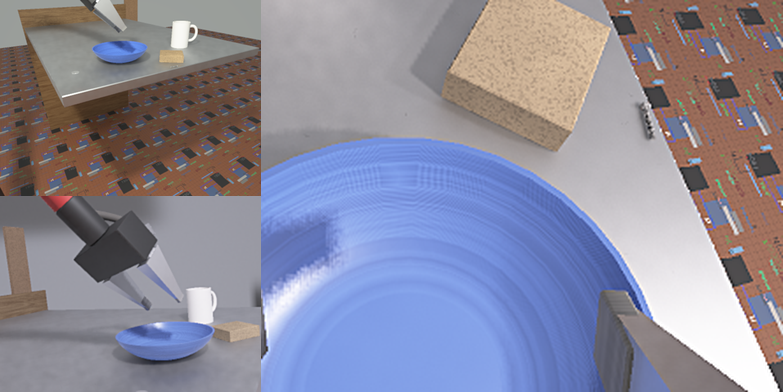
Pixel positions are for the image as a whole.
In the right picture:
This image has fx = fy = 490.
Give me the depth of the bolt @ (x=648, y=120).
Approximately 28.1 cm

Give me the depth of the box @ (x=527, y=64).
Approximately 24.6 cm

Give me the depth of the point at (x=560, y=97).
Approximately 24.4 cm

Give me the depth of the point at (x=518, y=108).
Approximately 23.7 cm

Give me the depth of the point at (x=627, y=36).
Approximately 154.3 cm

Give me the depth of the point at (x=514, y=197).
Approximately 20.6 cm

